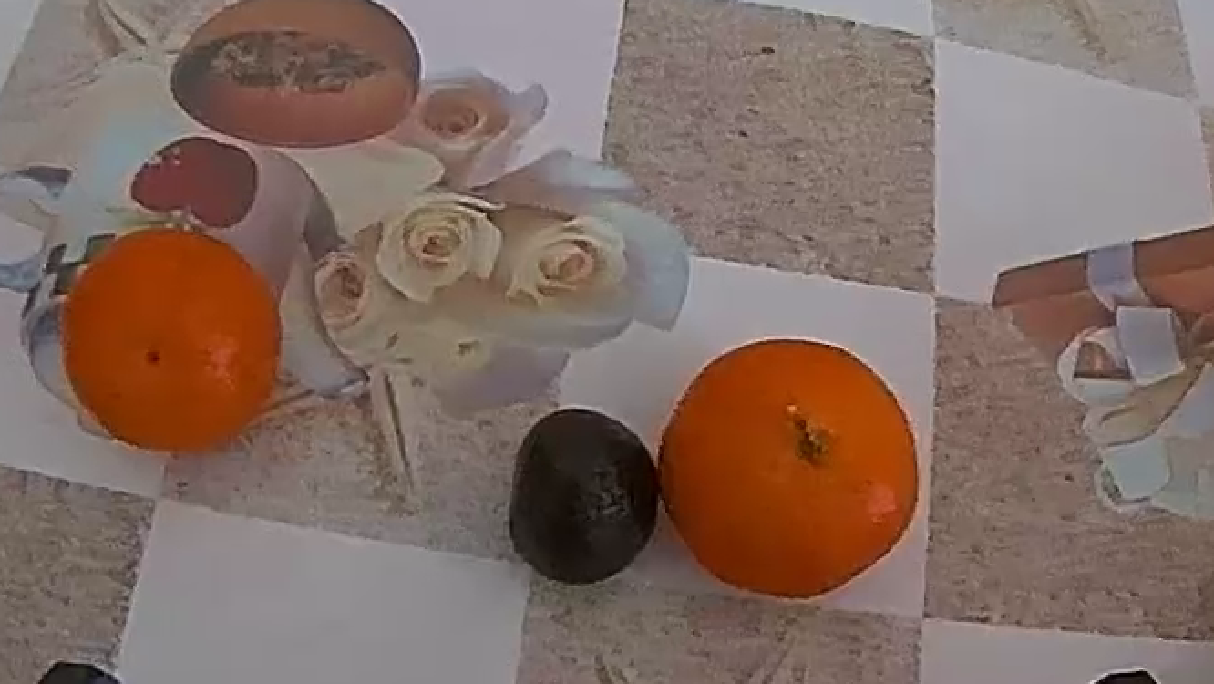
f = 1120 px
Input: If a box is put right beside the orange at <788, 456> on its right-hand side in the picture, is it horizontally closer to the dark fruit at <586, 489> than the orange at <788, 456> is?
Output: No
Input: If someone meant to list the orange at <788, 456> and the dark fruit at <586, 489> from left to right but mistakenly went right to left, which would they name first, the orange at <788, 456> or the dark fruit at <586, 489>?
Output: The orange
